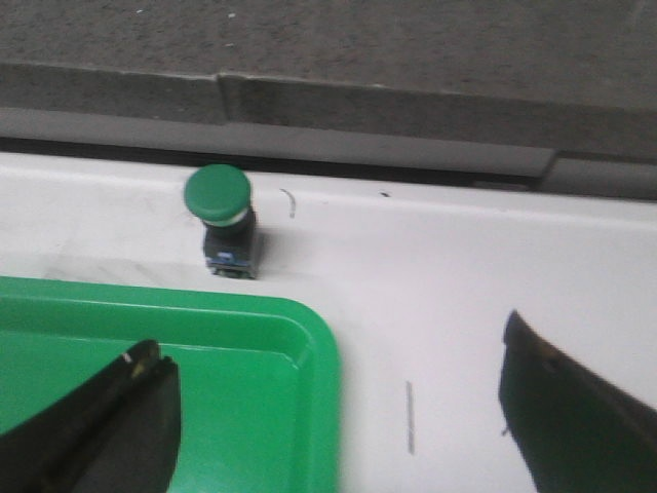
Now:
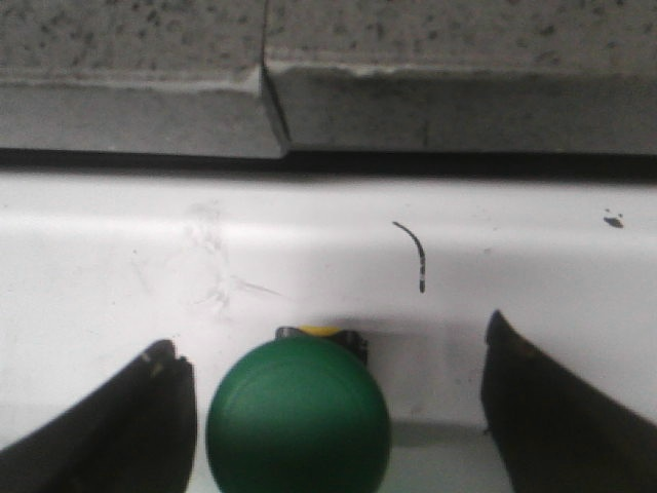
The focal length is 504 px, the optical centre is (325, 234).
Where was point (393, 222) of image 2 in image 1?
[280, 189]
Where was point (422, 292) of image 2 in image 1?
[291, 218]
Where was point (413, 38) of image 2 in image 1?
[271, 73]
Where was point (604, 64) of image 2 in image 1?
[329, 84]
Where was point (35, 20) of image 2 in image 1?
[146, 59]
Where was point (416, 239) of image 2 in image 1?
[291, 197]
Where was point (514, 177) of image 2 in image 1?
[341, 175]
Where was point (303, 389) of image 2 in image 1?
[222, 174]
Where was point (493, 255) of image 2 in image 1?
[327, 204]
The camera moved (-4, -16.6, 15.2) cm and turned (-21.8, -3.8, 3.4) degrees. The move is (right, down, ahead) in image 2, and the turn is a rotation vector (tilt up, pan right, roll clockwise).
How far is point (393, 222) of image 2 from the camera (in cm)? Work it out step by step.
Match in image 1: (280, 189)
Lens distortion: small
With the camera's turn undone = (280, 189) rotated by (21.8, 3.8, -3.4) degrees = (302, -19)
Disparity in y = -19 - 222 = -241 px
Pixels from centre = -19 - 234 = -253 px
Depth = (focal length × move down - pixels from centre × move ahead) / disparity = (504 × (-16.6) - (-253) × 15.2) / (-241) = (-8366.4 - (-3845.6)) / (-241) = -4520.8 / (-241) = 18.8 cm
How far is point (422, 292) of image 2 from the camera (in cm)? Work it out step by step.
Match in image 1: (291, 218)
Lens distortion: small
With the camera's turn undone = (291, 218) rotated by (21.8, 3.8, -3.4) degrees = (316, 15)
Disparity in y = 15 - 292 = -277 px
Pixels from centre = 15 - 234 = -219 px
Depth = (focal length × move down - pixels from centre × move ahead) / disparity = (504 × (-16.6) - (-219) × 15.2) / (-277) = (-8366.4 - (-3328.8)) / (-277) = -5037.6 / (-277) = 18.2 cm
